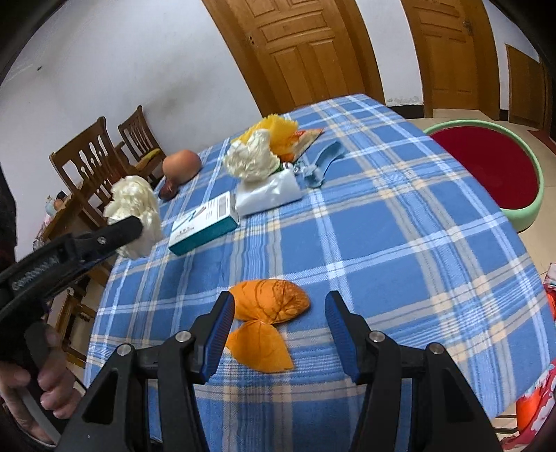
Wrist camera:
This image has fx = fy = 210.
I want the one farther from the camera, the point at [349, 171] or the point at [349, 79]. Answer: the point at [349, 79]
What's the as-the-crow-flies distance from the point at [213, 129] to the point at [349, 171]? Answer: 176.3 cm
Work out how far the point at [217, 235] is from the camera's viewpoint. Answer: 23.0 cm
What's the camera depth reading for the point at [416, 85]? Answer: 104.7 cm
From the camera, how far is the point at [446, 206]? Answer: 14.6 cm
